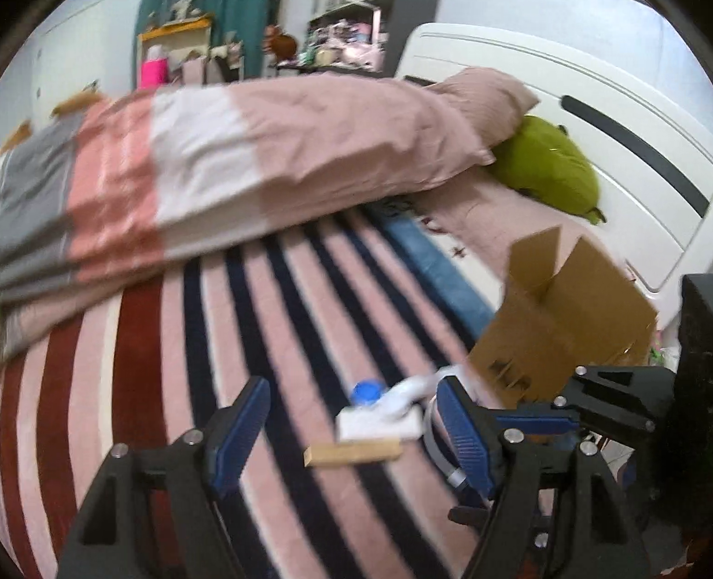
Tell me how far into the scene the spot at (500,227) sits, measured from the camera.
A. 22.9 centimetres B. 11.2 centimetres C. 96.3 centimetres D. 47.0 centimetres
D
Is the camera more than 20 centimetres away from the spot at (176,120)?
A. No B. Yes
B
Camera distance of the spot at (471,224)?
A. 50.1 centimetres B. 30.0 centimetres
A
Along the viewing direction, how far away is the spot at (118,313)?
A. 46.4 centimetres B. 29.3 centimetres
B
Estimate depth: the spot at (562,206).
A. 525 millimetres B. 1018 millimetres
A
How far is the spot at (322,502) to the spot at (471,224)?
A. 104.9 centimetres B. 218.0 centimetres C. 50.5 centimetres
C
